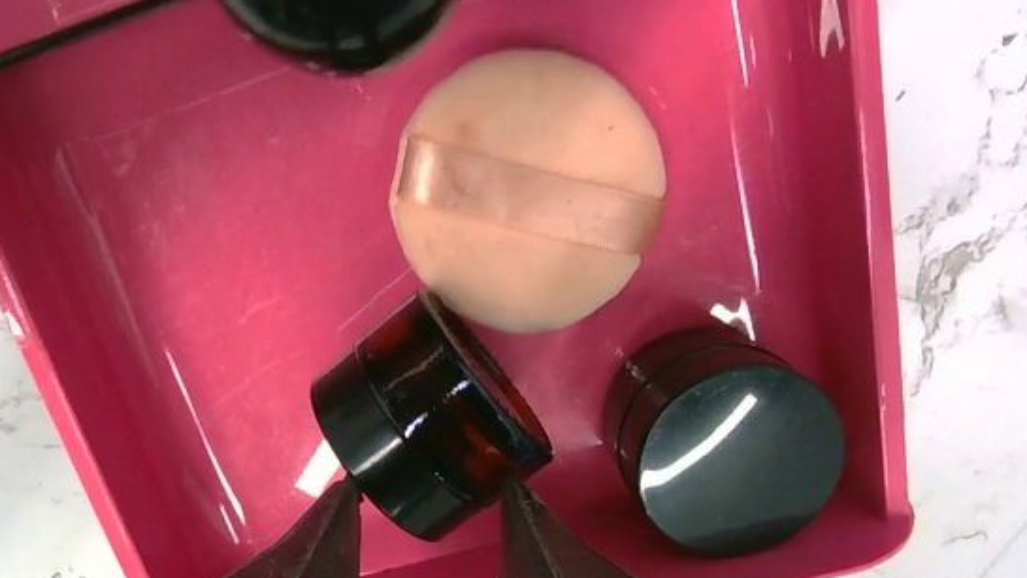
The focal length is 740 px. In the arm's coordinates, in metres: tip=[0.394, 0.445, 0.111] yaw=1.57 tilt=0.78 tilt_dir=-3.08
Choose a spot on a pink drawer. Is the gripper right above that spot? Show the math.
Pink drawer: pixel (85, 226)
Where the gripper would land: (429, 499)
Error right in the picture ~ -0.076 m
Error up in the picture ~ 0.057 m
Picture right, in the arm's axes = (cos(yaw), sin(yaw)) = (cos(1.57), sin(1.57)) = (0.001, 1.000)
Picture up, in the arm's axes = (-sin(yaw), cos(yaw)) = (-1.000, 0.001)
Move = error right * picture right + error up * picture up = -0.076 * (0.001, 1.000) + 0.057 * (-1.000, 0.001) = (-0.057, -0.076) m
New position = tip + move = (0.394, 0.445) + (-0.057, -0.076) = (0.337, 0.369) m
Distance to move = sqrt((-0.057)**2 + (-0.076)**2) = 0.095 m
Lined up (within 0.02 m)? 0.095 >= 0.02, so no
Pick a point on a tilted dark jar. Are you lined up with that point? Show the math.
Tilted dark jar: pixel (430, 415)
Where the gripper would land: (429, 499)
Error right in the picture ~ 0.001 m
Error up in the picture ~ 0.018 m
Picture right, in the arm's axes = (cos(yaw), sin(yaw)) = (cos(1.57), sin(1.57)) = (0.001, 1.000)
Picture up, in the arm's axes = (-sin(yaw), cos(yaw)) = (-1.000, 0.001)
Move = error right * picture right + error up * picture up = 0.001 * (0.001, 1.000) + 0.018 * (-1.000, 0.001) = (-0.018, 0.001) m
New position = tip + move = (0.394, 0.445) + (-0.018, 0.001) = (0.376, 0.446) m
Distance to move = sqrt((-0.018)**2 + 0.001**2) = 0.018 m
Lined up (within 0.02 m)? 0.018 < 0.02, so yes
